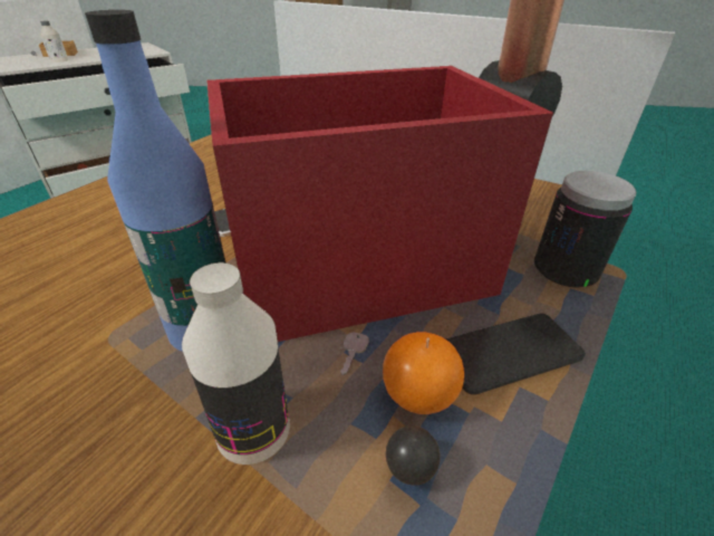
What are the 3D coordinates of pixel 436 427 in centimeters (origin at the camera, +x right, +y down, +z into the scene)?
(7.1, 14.2, 37.1)

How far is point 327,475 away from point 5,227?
624 mm

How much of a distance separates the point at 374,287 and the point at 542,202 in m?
0.416

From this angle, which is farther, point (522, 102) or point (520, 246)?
point (520, 246)

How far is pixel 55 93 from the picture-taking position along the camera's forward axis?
151.0 centimetres

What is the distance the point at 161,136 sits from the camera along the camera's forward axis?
320 mm

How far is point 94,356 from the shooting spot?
43.0 centimetres

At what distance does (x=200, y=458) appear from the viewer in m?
0.346

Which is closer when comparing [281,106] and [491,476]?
[491,476]

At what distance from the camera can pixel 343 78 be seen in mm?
490

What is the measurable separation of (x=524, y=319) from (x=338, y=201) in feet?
0.841

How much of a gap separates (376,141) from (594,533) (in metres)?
1.016

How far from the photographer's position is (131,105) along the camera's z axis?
304mm

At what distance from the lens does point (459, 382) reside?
1.159ft

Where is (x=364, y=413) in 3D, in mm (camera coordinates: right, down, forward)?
(7, 133, 380)

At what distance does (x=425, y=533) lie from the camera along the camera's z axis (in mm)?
303

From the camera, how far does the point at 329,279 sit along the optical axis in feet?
1.372

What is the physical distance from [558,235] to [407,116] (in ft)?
0.785

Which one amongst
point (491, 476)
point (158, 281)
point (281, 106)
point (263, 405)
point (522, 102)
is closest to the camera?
point (263, 405)

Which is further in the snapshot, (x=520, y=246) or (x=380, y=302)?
(x=520, y=246)

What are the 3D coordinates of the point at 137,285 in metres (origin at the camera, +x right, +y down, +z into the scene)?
(-0.275, 0.022, 0.521)

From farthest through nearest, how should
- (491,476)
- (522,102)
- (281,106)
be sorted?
(281,106) → (522,102) → (491,476)

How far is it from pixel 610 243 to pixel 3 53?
2.606 m
